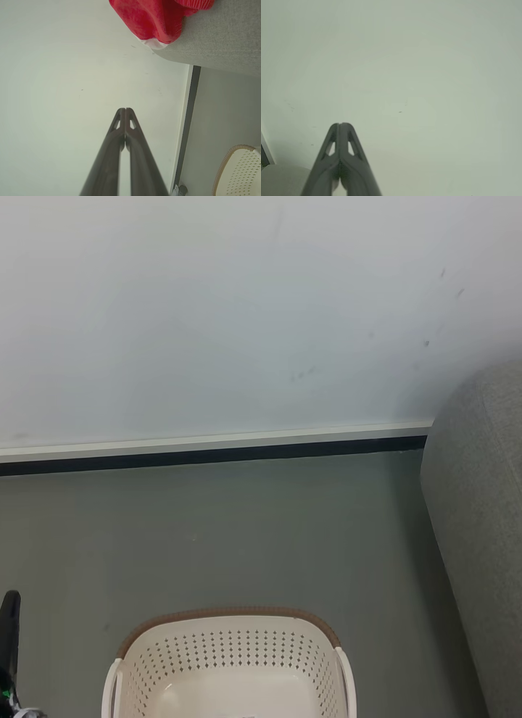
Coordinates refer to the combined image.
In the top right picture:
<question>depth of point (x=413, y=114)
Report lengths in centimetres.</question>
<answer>73.7 centimetres</answer>
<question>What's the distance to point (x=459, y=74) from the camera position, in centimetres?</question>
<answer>69.9 centimetres</answer>
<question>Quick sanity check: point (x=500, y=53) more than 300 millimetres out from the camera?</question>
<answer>yep</answer>
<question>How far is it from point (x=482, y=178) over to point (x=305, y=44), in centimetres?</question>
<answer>82.3 centimetres</answer>
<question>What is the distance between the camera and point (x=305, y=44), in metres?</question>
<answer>0.562 metres</answer>
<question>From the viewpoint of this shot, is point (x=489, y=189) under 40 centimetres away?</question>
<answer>nope</answer>
